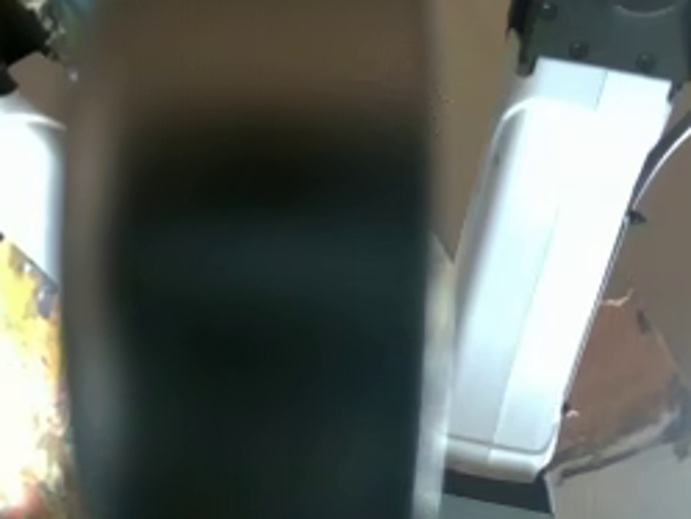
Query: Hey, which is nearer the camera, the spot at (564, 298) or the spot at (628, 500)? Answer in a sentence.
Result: The spot at (564, 298) is nearer the lens.
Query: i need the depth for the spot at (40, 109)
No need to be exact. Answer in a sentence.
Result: It's roughly 34 cm from the lens.
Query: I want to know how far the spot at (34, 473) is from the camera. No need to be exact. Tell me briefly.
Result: Approximately 302 cm.
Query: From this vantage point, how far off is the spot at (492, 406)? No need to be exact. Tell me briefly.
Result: About 37 cm from the camera.
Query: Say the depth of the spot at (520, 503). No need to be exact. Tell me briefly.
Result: 37 cm from the camera.
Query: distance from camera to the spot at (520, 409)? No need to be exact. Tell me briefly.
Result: Roughly 37 cm.
